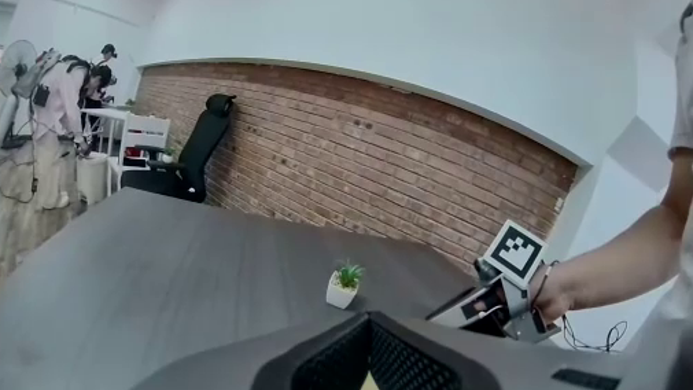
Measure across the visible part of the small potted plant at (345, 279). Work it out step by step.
True size ≈ 8.3 cm
Opposite edges: (333, 305), (353, 265)
Size in pixels = √((353 − 333)² + (305 − 265)²) = 45 px
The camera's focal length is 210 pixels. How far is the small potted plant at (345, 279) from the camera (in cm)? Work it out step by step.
Distance = focal length × true size ÷ size in pixels = 210 × 8.3 ÷ 45 = 38.7 cm
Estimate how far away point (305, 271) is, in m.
0.439
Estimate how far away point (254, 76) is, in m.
1.264
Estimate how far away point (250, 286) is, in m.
0.327
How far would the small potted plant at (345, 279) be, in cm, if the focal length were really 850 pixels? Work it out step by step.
Distance = focal length × true size ÷ size in pixels = 850 × 8.3 ÷ 45 = 156.8 cm
